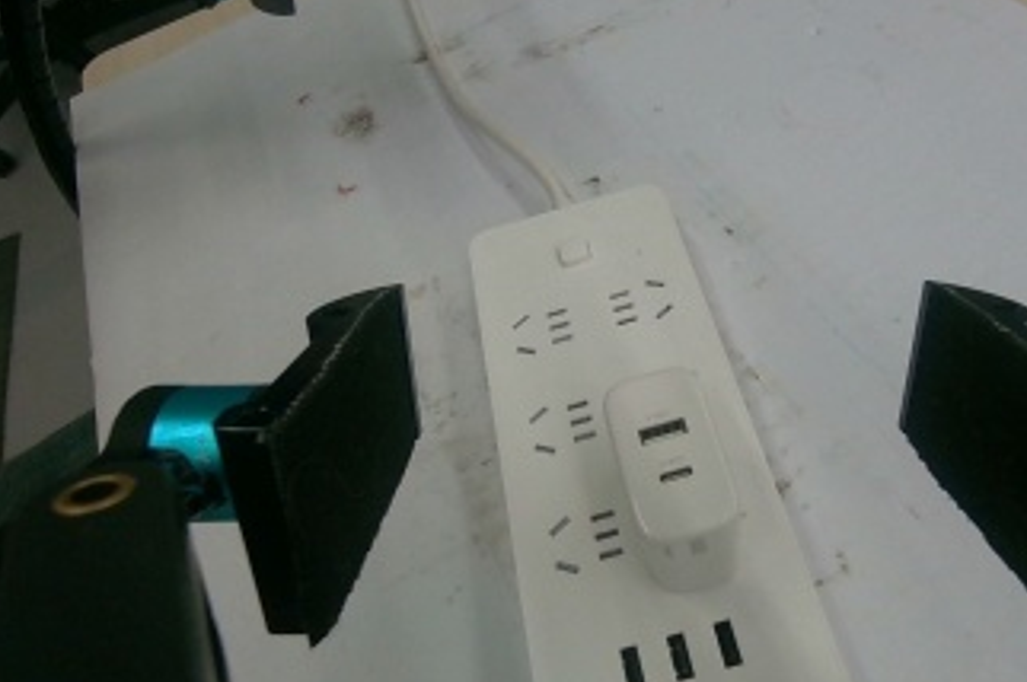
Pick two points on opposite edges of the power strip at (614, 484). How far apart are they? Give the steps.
True size ≈ 8.4 cm
Opposite edges: (508, 501), (764, 461)
Size in pixels = √((764 - 508)² + (501 - 461)²) = 259 px
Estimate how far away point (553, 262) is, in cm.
28.2
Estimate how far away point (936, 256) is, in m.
0.29
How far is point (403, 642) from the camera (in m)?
0.24
